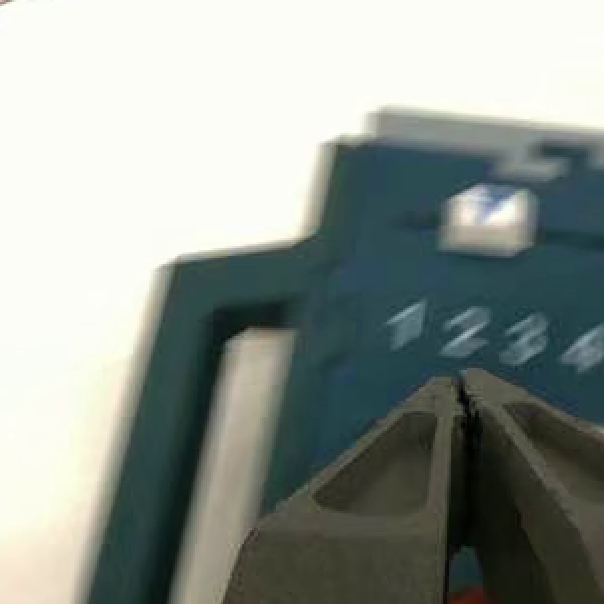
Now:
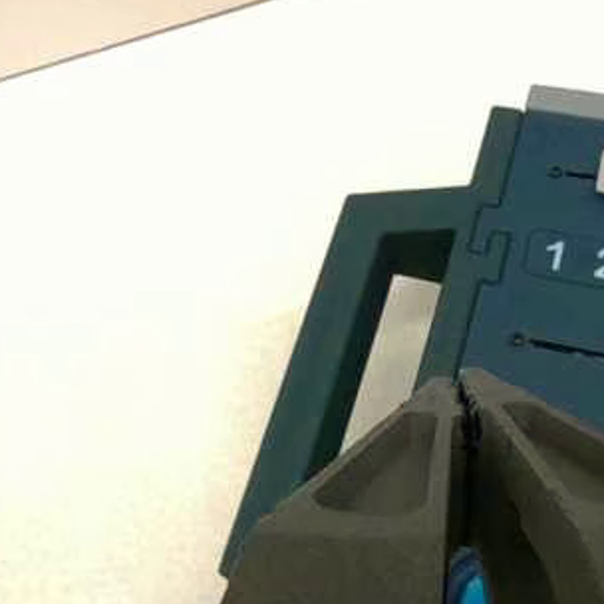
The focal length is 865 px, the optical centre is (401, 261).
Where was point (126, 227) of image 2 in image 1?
out of view
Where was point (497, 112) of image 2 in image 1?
[337, 148]
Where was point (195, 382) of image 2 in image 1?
[47, 436]
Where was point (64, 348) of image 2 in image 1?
out of view
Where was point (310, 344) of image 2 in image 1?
[139, 448]
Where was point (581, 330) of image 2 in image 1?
hidden
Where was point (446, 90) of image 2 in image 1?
[304, 72]
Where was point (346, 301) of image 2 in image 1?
[177, 392]
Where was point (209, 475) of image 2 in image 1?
[70, 542]
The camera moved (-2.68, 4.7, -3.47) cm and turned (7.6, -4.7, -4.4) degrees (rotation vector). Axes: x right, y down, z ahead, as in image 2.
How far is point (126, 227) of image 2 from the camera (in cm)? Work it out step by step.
In image 1: out of view, so can't triangulate
Depth ≈ 38.6 cm
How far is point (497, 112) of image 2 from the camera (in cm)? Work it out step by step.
In image 1: (337, 148)
Lens distortion: small
Without the rotation = (337, 148) rotated by (-7.6, 4.7, 4.4) degrees = (413, 262)
Disparity in y = 262 − 112 = 150 px
Pixels from centre = 262 − 261 = 1 px
Depth = (focal length × move down − pixels from centre × move ahead) ÷ disparity = (865 × 4.7 − 1 × (-3.47)) ÷ 150 = (4065.5 − (-3.47)) ÷ 150 = 4068.97 ÷ 150 = 27.1 cm
